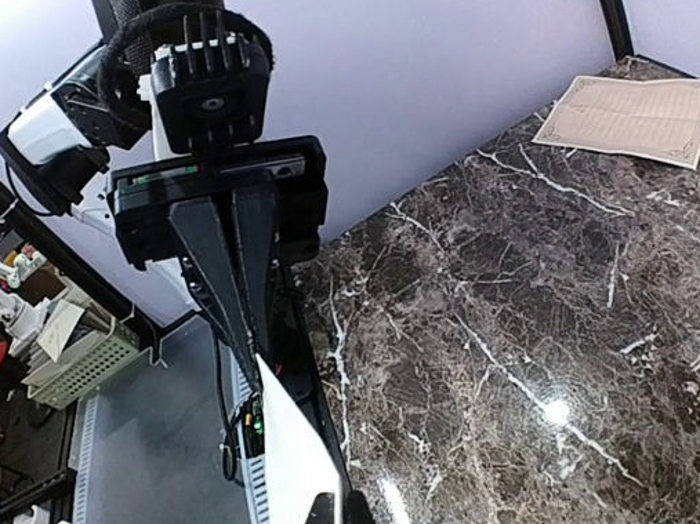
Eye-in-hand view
more distant of the spot at pixel (559, 141) / the spot at pixel (475, 364): spot at pixel (559, 141)
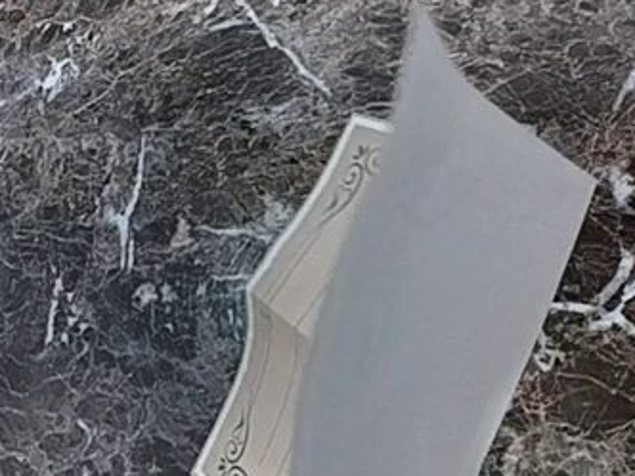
more distant of the spot at pixel (155, 65) / the spot at pixel (354, 142): spot at pixel (155, 65)
